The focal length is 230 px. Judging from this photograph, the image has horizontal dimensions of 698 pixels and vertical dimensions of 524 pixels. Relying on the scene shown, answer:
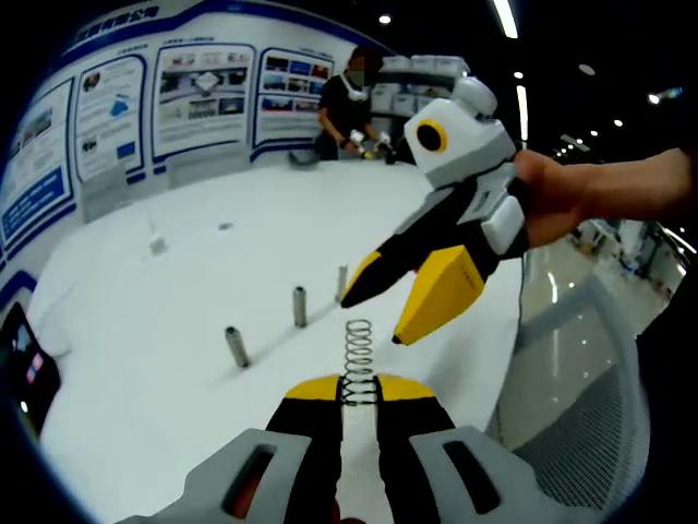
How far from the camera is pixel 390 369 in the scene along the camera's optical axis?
0.237m

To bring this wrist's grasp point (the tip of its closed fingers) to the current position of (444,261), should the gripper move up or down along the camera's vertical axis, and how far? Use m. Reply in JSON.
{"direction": "up", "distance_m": 0.061}

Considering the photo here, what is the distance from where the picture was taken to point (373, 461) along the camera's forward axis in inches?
5.89

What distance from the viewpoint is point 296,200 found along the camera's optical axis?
0.652 m

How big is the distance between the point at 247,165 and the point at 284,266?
0.893 m

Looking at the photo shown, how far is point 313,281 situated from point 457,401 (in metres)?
0.261

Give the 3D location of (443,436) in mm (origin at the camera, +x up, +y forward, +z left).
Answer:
(-51, 53, -27)

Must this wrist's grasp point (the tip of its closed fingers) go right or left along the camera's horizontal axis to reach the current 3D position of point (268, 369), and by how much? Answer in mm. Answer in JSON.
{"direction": "left", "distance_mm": 93}

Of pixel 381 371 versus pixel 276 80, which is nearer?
pixel 381 371

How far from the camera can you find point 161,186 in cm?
137.4

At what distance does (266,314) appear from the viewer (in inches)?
11.11

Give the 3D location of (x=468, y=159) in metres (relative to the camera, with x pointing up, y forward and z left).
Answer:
(0.074, 0.133, -0.080)

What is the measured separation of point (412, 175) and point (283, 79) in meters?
1.750

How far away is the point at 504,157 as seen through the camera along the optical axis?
12.4cm

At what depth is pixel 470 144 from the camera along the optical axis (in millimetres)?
124

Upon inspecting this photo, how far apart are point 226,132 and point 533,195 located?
2.306m

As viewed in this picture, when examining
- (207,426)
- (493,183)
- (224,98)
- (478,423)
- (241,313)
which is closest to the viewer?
(493,183)

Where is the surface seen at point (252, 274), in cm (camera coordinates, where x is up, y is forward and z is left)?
(-1.1, 34.7, 16.0)

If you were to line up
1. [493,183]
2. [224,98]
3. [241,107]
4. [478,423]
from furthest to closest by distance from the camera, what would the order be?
[241,107] > [224,98] > [478,423] > [493,183]

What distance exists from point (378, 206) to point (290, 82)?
215.3cm

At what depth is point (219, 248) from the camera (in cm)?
39.6

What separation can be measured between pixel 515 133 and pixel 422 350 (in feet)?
21.018

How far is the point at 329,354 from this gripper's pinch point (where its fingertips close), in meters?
0.140

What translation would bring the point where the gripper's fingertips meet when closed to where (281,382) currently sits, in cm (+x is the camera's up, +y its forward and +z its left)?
(-5.9, 9.3, 7.6)

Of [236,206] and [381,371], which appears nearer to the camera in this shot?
[381,371]

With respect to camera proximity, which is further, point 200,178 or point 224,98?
point 224,98

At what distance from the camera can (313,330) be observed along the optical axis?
0.897ft
